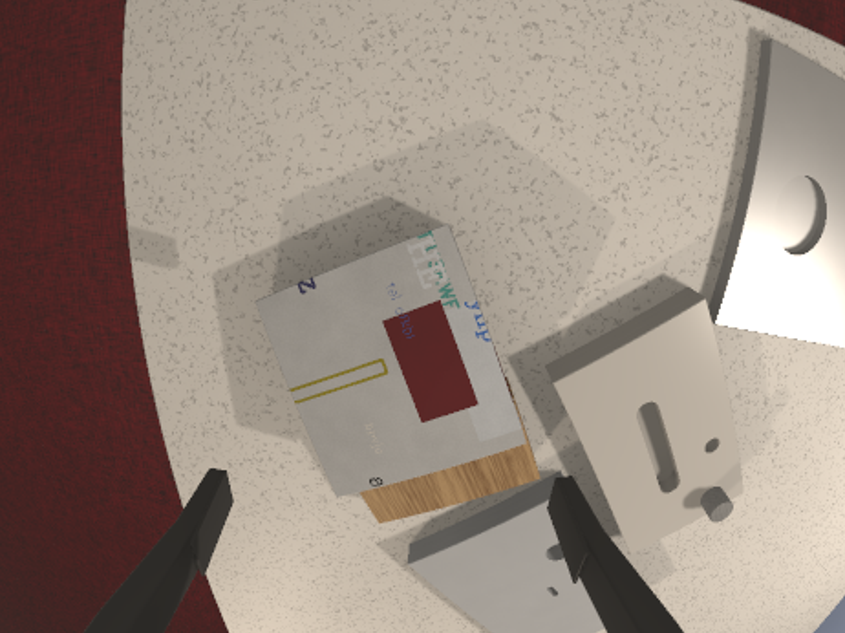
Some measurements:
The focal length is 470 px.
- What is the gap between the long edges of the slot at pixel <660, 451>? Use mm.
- 14 mm.
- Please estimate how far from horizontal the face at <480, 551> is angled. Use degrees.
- 0 deg.
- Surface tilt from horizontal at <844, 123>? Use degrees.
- 0 deg.
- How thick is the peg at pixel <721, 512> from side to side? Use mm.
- 18 mm.
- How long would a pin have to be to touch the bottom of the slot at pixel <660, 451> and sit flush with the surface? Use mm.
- 12 mm.
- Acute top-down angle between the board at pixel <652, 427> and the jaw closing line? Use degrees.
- 58 deg.
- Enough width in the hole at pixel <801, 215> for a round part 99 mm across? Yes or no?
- No.
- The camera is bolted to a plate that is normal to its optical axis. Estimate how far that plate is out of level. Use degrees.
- 21 deg.
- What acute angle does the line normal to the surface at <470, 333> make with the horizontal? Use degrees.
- 75 deg.
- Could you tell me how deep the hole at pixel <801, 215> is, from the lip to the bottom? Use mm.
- 6 mm.
